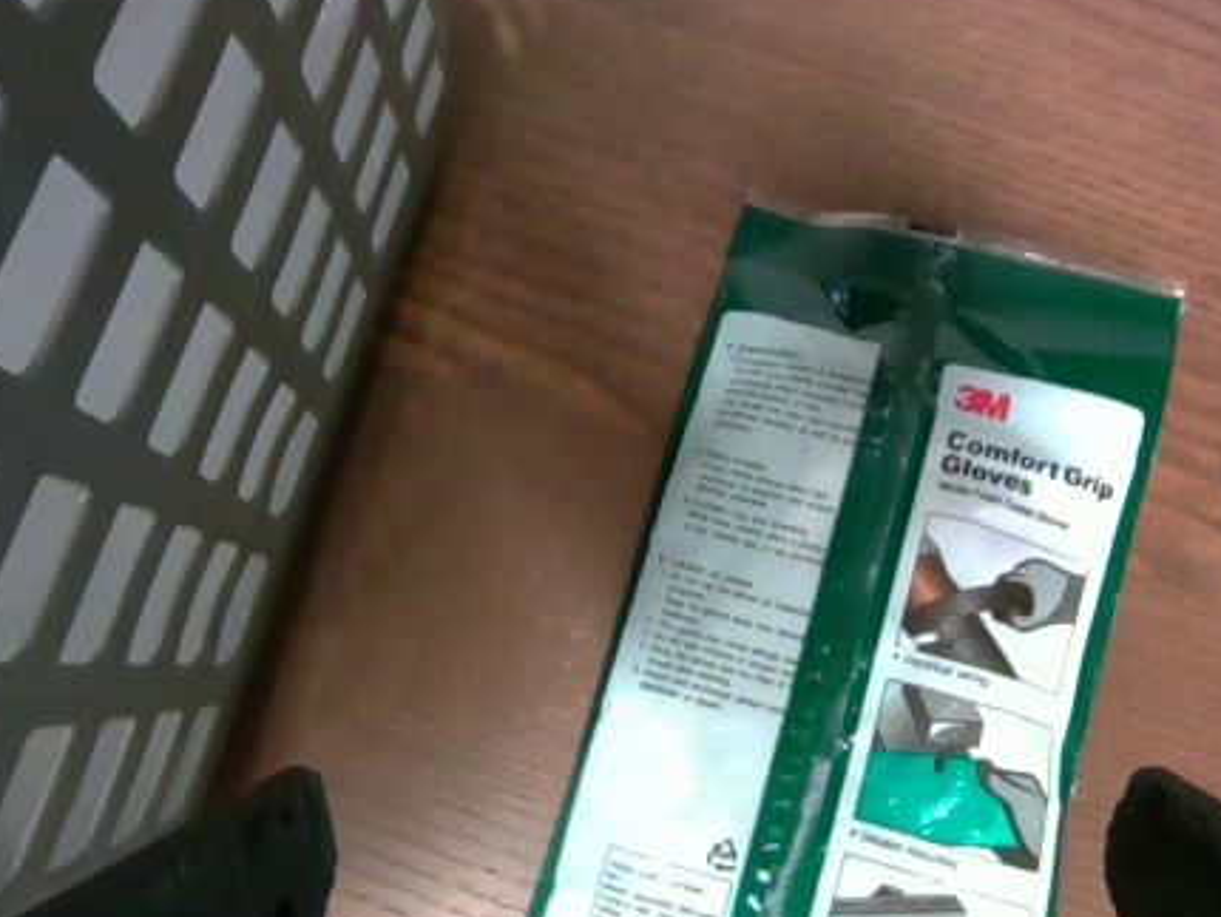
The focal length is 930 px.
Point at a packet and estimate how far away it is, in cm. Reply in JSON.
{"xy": [805, 855], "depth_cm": 24.4}
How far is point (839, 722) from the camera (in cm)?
25.1
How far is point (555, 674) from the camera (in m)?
0.266
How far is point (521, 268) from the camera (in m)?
0.293
